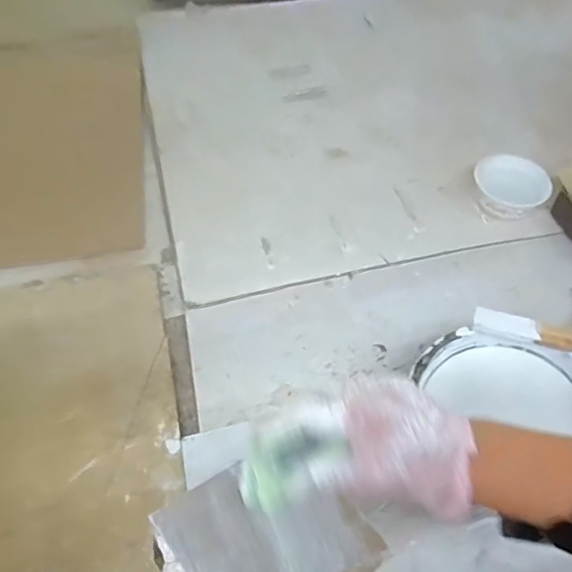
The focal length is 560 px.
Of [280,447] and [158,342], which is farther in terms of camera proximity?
[158,342]

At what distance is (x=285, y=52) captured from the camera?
3.713 feet

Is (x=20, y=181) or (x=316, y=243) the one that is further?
(x=20, y=181)

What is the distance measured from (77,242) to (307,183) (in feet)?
1.253

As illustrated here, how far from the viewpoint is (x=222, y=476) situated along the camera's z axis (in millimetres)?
349

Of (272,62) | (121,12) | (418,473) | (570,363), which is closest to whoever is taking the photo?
(418,473)

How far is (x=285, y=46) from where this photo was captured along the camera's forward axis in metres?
1.141

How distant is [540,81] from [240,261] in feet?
2.059

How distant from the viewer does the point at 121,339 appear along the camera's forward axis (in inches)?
29.39

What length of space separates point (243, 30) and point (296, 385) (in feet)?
2.547

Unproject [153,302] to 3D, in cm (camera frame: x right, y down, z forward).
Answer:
(-17.1, 2.7, 78.5)

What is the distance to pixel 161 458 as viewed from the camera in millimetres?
645

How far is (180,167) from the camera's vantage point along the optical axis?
940 mm

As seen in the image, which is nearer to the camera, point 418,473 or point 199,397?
point 418,473

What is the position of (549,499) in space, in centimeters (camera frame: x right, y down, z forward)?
(16.0, 12.9, 30.3)

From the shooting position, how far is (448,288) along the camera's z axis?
0.745 meters

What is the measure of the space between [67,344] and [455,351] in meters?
0.478

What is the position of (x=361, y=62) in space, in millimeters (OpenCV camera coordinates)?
(147, -408, 1092)

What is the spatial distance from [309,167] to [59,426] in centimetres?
51.7

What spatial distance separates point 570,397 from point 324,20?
0.920 m

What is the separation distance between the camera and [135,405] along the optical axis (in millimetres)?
690

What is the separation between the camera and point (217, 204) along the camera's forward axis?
0.877m

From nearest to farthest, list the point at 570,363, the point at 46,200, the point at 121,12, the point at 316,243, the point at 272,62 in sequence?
the point at 570,363
the point at 316,243
the point at 46,200
the point at 272,62
the point at 121,12
